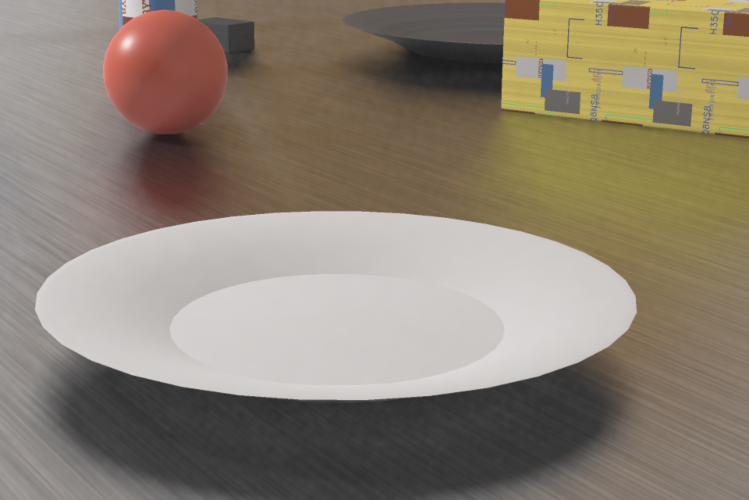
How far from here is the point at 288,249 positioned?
517 millimetres

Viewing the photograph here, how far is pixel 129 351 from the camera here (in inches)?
15.94

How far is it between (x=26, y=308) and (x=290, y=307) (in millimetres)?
92

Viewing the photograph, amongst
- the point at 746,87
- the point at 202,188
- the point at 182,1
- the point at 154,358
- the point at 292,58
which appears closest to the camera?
the point at 154,358

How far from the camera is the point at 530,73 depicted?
82.6cm

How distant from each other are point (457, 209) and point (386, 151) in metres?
0.121

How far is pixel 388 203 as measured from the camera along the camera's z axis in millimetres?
624

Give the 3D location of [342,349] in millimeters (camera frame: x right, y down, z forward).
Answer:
(-10, 31, 433)

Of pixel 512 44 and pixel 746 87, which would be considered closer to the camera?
pixel 746 87

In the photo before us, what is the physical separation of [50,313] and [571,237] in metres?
0.235

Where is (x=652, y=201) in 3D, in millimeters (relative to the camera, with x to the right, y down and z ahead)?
(126, -22, 632)

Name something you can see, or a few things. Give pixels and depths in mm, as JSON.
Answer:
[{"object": "plate", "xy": [335, 305], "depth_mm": 474}]

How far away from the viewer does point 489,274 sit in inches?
19.43

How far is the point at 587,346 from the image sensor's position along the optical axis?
404 millimetres

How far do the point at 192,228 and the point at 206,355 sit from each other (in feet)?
0.339

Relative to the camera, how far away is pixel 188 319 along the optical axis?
459 mm

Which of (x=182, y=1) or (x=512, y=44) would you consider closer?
(x=512, y=44)

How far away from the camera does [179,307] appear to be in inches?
18.49
